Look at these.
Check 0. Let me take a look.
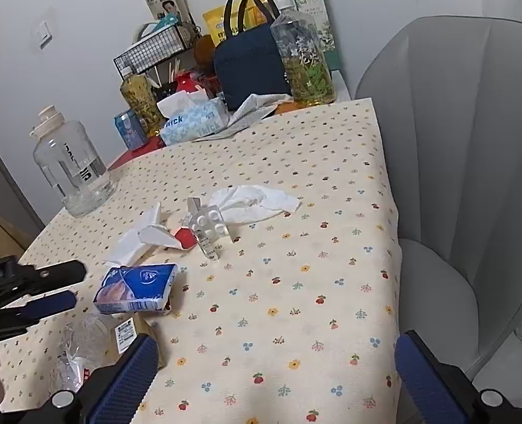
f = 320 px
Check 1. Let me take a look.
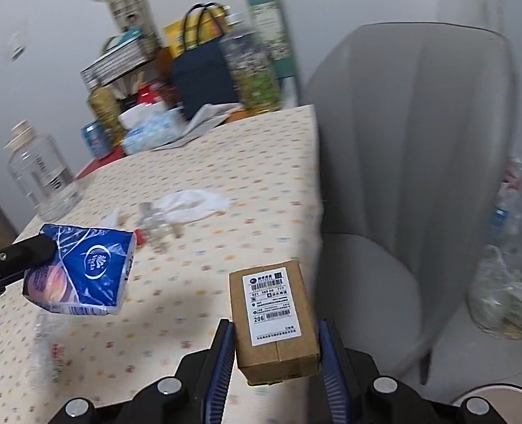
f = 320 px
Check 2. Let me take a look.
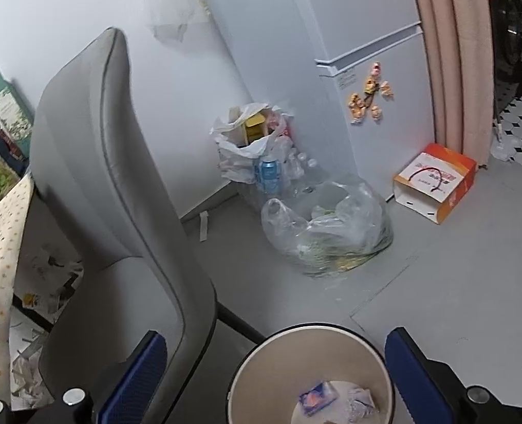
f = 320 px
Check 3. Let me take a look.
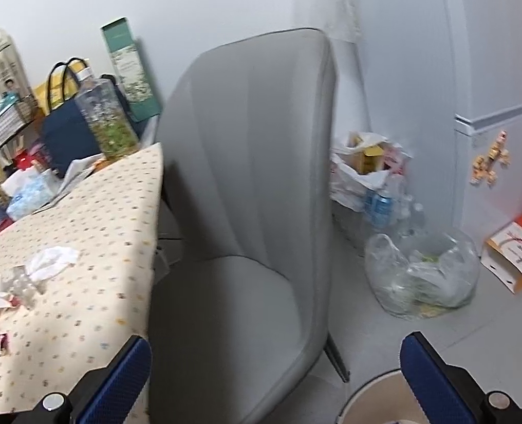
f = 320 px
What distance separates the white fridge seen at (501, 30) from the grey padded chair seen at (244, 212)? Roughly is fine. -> 0.83 metres
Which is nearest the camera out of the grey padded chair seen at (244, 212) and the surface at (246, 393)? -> The surface at (246, 393)
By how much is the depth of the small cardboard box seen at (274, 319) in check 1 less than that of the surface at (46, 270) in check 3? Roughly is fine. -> 0.25 metres
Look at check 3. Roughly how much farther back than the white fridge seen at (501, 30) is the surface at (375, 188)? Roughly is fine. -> 0.40 metres
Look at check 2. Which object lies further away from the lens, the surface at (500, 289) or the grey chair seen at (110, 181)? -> The surface at (500, 289)
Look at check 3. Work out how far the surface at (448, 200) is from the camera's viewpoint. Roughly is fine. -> 0.88 metres
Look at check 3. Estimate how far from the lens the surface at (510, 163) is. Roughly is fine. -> 0.77 metres
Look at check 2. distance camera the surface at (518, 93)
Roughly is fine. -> 1.27 metres
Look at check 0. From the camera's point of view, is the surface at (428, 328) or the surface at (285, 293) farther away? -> The surface at (428, 328)
